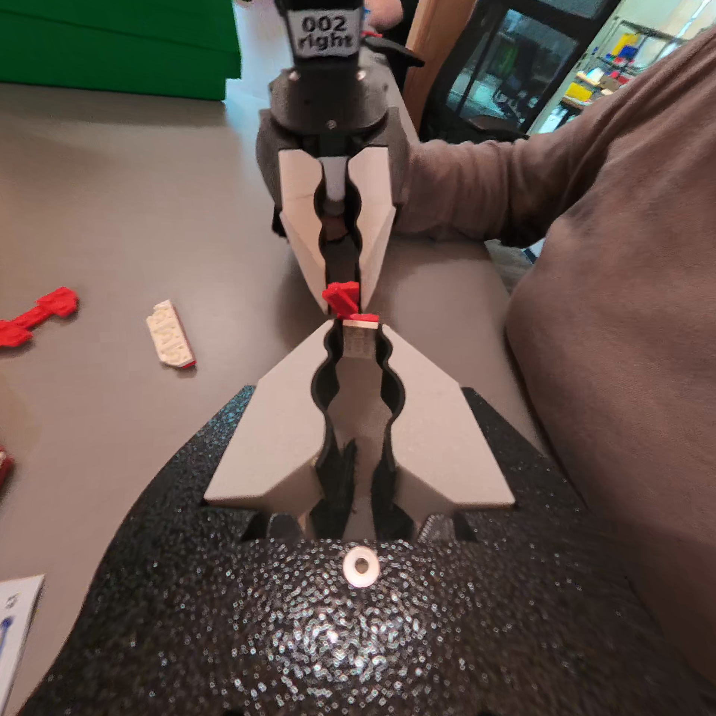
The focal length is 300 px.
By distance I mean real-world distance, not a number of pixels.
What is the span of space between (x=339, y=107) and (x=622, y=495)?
0.932 feet

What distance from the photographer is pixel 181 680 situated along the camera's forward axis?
39 millimetres

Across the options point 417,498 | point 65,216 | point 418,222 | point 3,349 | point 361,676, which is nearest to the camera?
point 361,676

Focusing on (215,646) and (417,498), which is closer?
(215,646)

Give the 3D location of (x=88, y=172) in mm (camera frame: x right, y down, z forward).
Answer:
(-223, -154, 249)

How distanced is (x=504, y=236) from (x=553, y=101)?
310.9cm

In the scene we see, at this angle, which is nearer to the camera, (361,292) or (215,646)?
(215,646)

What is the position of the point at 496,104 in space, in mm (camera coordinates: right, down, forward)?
(496, -910, 1078)

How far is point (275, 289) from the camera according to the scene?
0.236 metres

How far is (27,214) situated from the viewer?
20.6 centimetres

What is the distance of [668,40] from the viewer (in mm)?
3462

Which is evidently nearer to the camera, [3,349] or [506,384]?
[3,349]

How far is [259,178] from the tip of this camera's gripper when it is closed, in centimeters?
26.6

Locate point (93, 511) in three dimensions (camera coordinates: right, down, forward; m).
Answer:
(-0.114, 0.066, 0.130)

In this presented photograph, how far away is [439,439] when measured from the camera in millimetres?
77

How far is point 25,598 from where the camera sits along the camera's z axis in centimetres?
11.0

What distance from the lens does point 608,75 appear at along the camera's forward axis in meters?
3.761

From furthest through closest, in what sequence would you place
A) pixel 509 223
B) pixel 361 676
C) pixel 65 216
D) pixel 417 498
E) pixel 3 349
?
pixel 509 223 > pixel 65 216 > pixel 3 349 > pixel 417 498 > pixel 361 676

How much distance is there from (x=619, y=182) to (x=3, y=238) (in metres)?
0.429

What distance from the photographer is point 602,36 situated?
3705mm

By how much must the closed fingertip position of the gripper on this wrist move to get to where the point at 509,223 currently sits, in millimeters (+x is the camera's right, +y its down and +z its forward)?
(177, -142, 199)

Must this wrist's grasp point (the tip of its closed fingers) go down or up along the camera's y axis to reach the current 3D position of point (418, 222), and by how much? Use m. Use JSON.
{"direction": "up", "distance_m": 0.131}

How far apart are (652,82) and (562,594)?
1.185 feet

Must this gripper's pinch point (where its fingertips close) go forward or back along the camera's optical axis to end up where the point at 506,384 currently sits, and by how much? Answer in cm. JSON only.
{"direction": "forward", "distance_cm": 10.1}

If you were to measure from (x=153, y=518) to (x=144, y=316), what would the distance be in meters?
0.170

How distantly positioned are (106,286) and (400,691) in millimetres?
245

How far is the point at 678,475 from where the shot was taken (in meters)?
0.155
